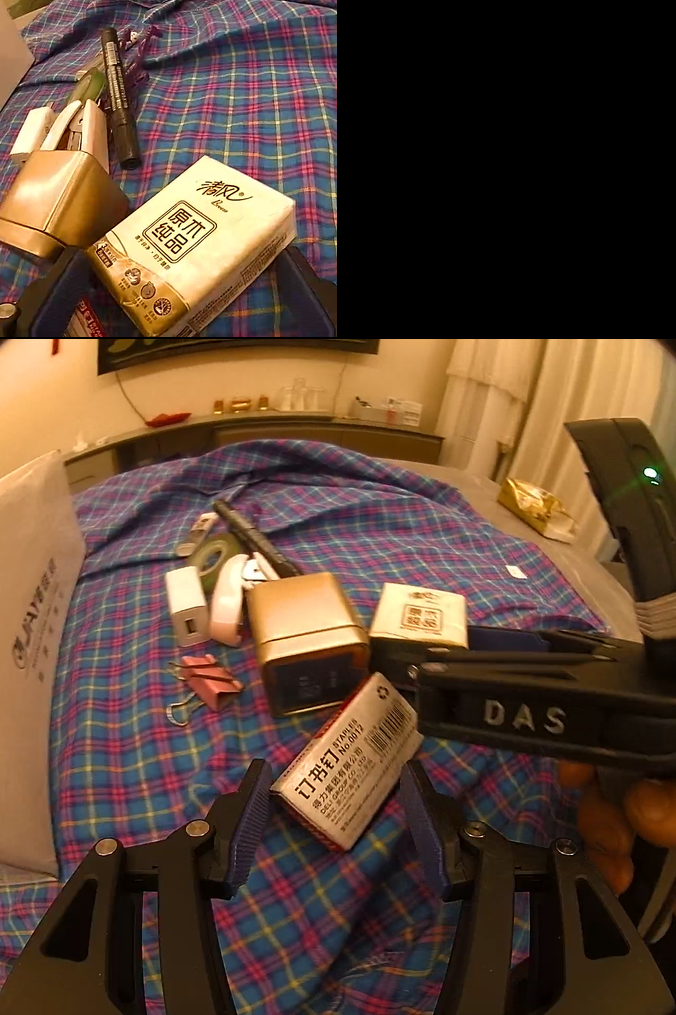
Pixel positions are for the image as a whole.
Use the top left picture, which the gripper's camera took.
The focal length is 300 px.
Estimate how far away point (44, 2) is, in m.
1.757
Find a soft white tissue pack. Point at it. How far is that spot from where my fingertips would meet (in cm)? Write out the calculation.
Where the fingertips would meet: pixel (184, 252), depth ≈ 12.9 cm
Soft white tissue pack: pixel (195, 249), depth ≈ 10.5 cm
Forward = object depth − fingertip depth = 10.5 − 12.9 = -2.4 cm
Right of the fingertips ≈ 0.4 cm
Down from the fingertips ≈ -0.8 cm
Straight-line distance = √(forward² + right² + down²) = √((-2.4)² + 0.4² + (-0.8)²) = 2.6 cm
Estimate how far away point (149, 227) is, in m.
0.116
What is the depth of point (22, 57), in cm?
30.5
